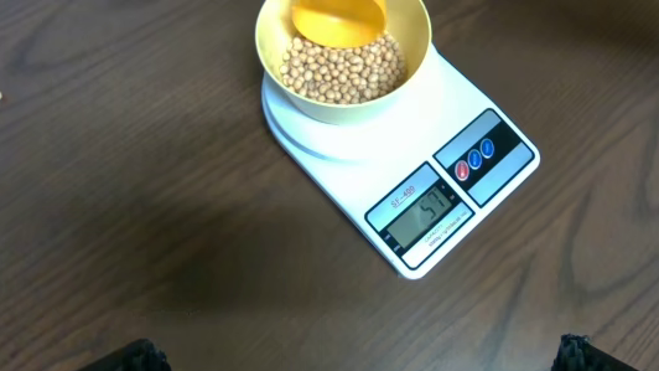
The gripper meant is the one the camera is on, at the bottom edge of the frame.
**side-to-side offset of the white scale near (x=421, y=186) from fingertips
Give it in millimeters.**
Right 45 mm

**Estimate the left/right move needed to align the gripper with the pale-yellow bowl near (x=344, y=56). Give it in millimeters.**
Left 13 mm

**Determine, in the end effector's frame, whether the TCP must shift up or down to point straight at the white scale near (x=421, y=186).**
Down

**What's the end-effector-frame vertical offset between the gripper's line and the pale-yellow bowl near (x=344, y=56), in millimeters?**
Up 52 mm

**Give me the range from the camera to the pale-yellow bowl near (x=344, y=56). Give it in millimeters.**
Around 304 mm

